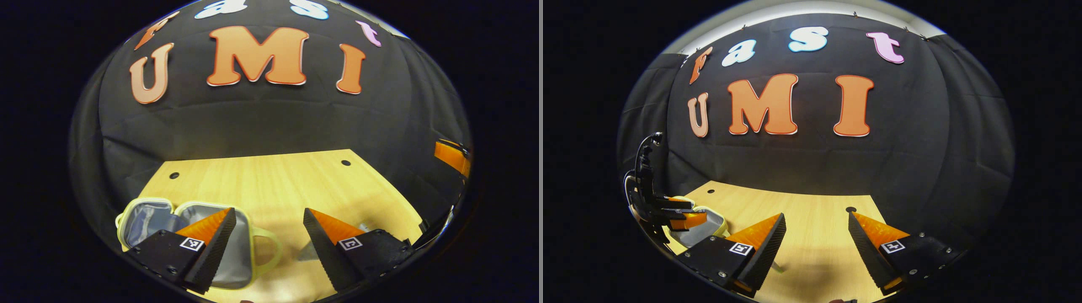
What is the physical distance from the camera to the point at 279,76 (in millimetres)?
423

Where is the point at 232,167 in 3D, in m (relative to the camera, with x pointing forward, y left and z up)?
(0.590, 0.169, -0.068)

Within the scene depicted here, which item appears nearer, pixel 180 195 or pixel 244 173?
pixel 180 195

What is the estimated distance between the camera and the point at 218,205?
1.060ft

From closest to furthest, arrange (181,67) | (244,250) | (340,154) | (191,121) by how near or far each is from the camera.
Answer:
(244,250) < (181,67) < (191,121) < (340,154)

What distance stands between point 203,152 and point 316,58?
0.688 metres

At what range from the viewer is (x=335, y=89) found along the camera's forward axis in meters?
0.459

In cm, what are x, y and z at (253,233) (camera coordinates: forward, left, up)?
(28.5, 4.0, -23.0)

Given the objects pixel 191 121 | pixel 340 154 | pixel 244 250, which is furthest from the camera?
pixel 340 154

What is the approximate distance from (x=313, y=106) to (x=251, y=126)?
0.931 ft

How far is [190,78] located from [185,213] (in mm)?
540

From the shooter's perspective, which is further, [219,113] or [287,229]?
[219,113]

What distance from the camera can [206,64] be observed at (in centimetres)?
35.4

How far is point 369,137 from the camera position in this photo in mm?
667

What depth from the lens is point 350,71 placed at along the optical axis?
39.3 centimetres

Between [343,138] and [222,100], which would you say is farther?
[343,138]

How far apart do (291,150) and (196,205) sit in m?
0.511

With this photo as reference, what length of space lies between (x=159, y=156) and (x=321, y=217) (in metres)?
0.804

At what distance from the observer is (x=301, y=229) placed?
315 millimetres

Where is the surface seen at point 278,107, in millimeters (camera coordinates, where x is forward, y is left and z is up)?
(521, -39, 217)

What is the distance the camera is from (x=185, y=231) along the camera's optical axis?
81 mm

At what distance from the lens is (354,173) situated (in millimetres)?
533

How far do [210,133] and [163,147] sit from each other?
302 millimetres
